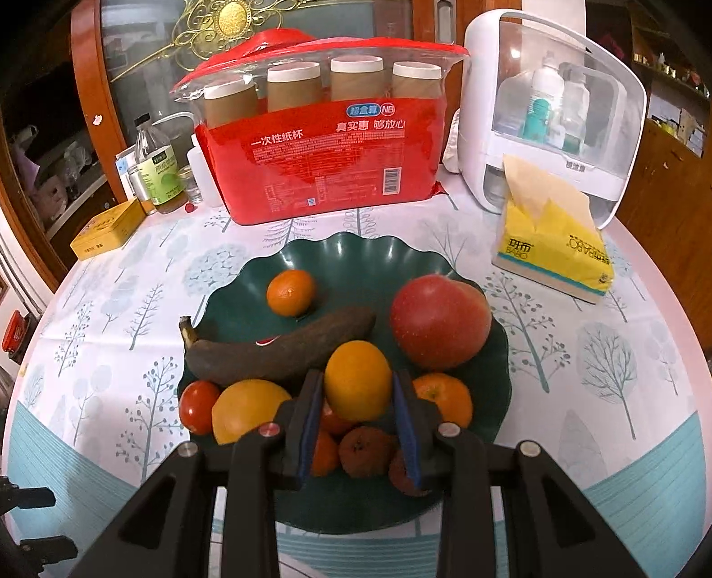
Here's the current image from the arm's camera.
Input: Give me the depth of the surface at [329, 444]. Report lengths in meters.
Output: ~0.138 meters
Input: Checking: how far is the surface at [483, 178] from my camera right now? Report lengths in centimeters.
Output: ~30.0 centimeters
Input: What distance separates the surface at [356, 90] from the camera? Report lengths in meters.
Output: ~0.229 meters
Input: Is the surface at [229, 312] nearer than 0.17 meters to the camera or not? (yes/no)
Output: no
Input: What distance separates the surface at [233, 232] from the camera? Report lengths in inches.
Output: ~13.2 inches
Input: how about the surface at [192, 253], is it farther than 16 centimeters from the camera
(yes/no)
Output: yes
